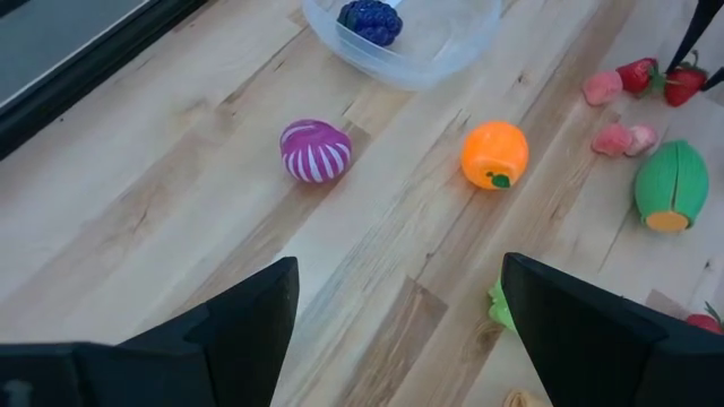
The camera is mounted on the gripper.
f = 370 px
Q: To reach the red strawberry at (687, 78), does the ball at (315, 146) need to go left or right, judging by the image?
1) right 2) left
A: 1) right
Q: which way does the ball move in the image to get to the red strawberry at (687, 78), up or down?
1) down 2) up
A: 2) up
